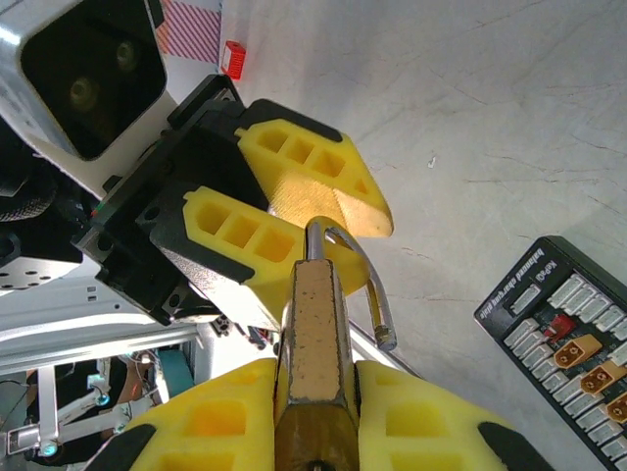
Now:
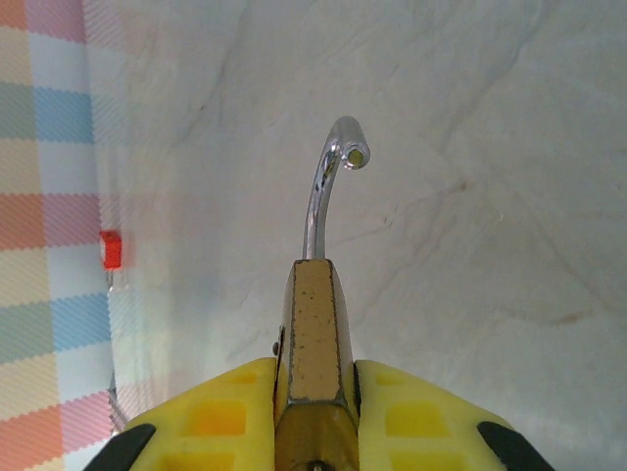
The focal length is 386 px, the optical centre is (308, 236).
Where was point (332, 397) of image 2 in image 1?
on the gripper
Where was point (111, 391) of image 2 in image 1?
hidden
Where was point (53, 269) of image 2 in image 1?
[172, 77]
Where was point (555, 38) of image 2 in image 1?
out of view
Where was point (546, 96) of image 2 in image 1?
out of view
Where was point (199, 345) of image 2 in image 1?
hidden
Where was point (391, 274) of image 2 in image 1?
[574, 28]
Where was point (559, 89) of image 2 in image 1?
out of view
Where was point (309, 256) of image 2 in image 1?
moved
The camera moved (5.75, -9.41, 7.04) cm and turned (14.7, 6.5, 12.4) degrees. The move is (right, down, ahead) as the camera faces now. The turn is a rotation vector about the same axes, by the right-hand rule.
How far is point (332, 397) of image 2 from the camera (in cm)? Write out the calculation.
Same point in image 1: it moves with the camera, so can't triangulate
Depth ≈ 5.9 cm
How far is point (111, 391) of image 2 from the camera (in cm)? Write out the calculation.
Same point in image 1: hidden, so can't triangulate
Depth ≈ 68.2 cm
